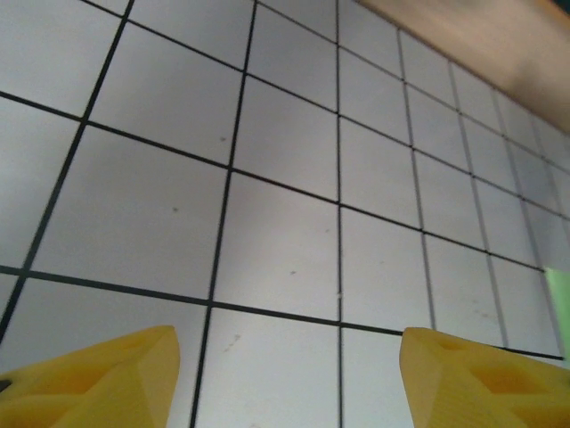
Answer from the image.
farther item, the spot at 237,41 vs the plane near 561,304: the plane near 561,304
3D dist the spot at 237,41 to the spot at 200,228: 18.5 cm
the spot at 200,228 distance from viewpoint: 23.5 cm
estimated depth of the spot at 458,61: 54.0 cm
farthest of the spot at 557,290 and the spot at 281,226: the spot at 557,290
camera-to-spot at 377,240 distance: 30.9 cm
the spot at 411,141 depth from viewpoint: 39.2 cm
